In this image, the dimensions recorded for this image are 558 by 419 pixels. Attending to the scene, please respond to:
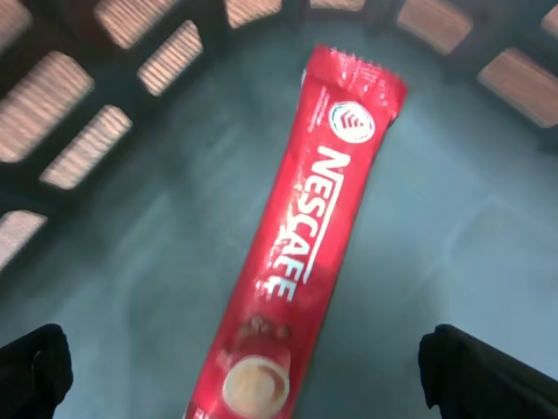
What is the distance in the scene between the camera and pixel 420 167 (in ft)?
0.419

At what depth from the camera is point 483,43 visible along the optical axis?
11.7 cm

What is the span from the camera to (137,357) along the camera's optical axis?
0.115 metres

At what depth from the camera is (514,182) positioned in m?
0.128

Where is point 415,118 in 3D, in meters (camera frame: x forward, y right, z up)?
(0.130, 0.045, 0.031)

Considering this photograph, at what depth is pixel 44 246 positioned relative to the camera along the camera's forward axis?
118 millimetres

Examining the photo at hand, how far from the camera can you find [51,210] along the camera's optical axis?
11.9 centimetres

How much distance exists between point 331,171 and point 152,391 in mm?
88

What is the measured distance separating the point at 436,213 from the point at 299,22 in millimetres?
79

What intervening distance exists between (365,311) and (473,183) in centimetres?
5.5

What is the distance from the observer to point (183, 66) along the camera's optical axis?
0.419ft

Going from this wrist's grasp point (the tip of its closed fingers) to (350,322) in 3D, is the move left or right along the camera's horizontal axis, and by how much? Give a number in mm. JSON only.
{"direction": "right", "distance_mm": 30}

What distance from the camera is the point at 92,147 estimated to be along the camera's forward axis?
0.123 m

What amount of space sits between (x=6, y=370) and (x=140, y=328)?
5.0 centimetres

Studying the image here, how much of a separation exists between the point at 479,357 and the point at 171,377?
0.086 m

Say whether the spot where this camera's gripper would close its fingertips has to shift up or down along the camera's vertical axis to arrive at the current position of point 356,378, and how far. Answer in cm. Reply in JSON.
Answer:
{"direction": "down", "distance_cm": 1.8}

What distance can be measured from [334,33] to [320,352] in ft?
0.347

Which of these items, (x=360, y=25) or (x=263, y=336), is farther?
(x=360, y=25)

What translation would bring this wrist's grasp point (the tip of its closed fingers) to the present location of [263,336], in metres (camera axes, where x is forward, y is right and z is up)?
(0.014, 0.003, -0.003)

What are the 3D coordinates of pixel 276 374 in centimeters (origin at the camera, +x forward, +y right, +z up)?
(10.8, -0.1, -4.7)

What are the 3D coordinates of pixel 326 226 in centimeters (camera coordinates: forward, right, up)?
(11.4, 1.4, -0.5)

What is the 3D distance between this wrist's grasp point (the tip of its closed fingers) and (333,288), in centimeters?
3.3

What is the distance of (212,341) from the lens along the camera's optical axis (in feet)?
0.381
